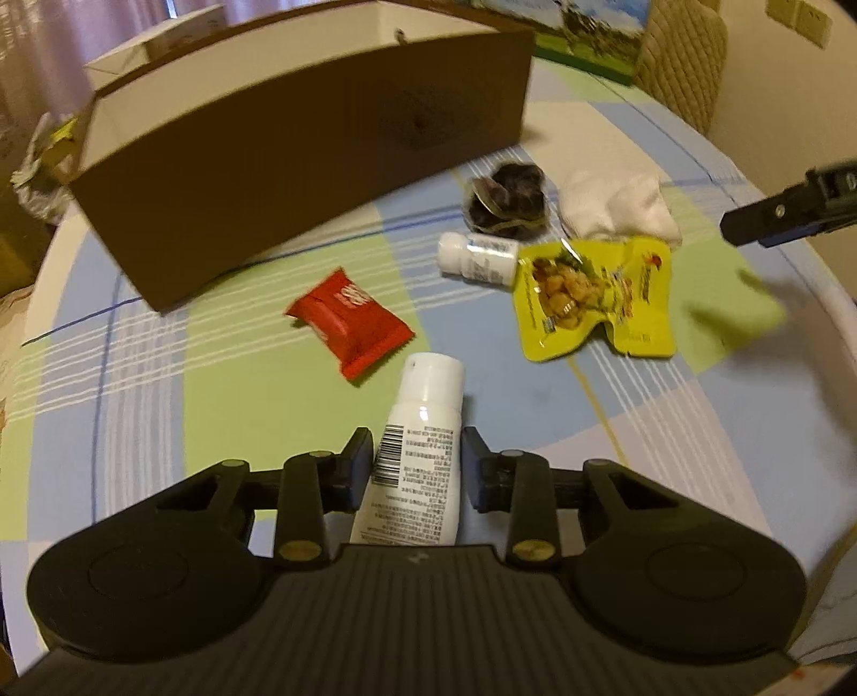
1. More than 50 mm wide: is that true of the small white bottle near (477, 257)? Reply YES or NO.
NO
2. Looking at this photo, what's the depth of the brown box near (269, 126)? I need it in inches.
7.5 in
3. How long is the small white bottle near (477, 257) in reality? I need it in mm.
47 mm
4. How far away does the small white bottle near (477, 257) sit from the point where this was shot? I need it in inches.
8.9 in
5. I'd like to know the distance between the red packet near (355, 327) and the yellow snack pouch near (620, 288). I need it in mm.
154 mm
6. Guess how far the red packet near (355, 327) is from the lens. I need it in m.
0.203 m
